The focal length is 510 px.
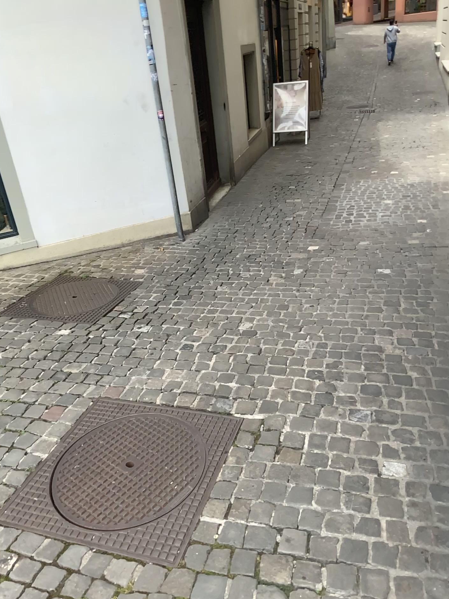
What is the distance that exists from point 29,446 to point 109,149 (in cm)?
309

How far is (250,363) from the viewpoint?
283 cm

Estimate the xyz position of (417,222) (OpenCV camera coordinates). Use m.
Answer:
(1.86, -0.74, 4.88)

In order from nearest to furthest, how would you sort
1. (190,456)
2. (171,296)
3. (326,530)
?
(326,530), (190,456), (171,296)

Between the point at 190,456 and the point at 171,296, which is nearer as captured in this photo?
the point at 190,456

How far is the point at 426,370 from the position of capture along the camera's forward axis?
8.54ft

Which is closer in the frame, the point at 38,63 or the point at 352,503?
the point at 352,503

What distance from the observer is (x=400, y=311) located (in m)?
3.24

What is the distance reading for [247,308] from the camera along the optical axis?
3.48 meters

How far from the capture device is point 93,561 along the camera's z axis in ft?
5.81

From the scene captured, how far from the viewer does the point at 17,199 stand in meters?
4.45

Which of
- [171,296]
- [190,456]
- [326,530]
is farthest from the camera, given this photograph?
[171,296]

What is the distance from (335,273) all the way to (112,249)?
2218 mm

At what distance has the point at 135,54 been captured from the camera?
4.45 meters

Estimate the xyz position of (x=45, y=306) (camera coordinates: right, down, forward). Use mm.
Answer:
(-1349, 52, 3813)

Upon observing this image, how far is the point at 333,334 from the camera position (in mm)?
3042

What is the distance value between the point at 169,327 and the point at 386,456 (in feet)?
5.50

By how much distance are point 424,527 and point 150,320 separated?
218 centimetres

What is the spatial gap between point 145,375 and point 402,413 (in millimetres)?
1348

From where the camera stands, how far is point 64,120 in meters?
4.39

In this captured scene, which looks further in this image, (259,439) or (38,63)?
(38,63)

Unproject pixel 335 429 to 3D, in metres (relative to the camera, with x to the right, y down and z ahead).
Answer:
(0.49, 0.58, 2.24)

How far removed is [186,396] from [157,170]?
296cm
